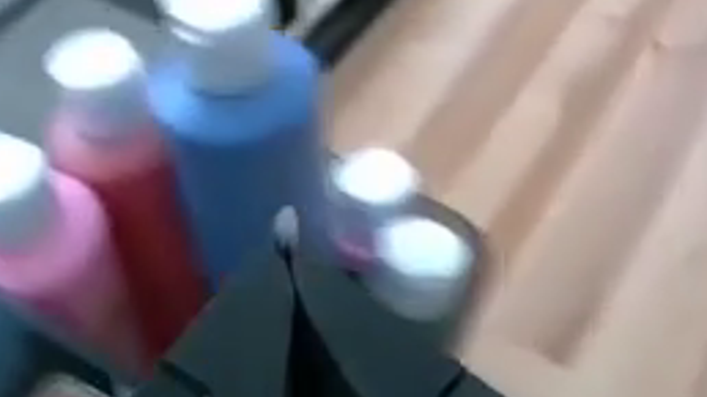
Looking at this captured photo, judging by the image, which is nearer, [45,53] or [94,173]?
[94,173]

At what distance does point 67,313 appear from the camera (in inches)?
9.93

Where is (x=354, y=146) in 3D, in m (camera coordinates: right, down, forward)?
(-0.001, -0.028, 0.474)

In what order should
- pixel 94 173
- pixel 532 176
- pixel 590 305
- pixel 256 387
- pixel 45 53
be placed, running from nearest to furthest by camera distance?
pixel 256 387 < pixel 94 173 < pixel 590 305 < pixel 532 176 < pixel 45 53

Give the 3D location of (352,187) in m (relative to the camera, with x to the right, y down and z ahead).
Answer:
(-0.002, -0.004, 0.313)

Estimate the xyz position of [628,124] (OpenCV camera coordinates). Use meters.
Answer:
(0.136, -0.038, 0.476)

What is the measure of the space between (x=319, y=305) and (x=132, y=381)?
183 mm

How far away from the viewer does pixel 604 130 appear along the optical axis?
1.554 ft

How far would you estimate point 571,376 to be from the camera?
38.4 cm

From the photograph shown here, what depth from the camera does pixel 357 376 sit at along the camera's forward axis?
0.250 feet

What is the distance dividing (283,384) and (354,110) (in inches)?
16.60

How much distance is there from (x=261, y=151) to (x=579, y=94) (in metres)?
0.29

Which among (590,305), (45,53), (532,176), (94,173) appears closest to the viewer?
(94,173)

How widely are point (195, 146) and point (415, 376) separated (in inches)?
6.89

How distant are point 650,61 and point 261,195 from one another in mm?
320

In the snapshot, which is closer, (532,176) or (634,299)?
(634,299)

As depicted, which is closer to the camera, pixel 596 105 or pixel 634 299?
pixel 634 299

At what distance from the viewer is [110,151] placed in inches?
10.81

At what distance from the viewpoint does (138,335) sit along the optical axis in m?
0.30

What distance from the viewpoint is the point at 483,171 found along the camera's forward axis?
0.46 m

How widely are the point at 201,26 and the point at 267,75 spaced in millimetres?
26

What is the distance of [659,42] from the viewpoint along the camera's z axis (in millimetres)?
516

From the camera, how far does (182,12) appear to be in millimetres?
230
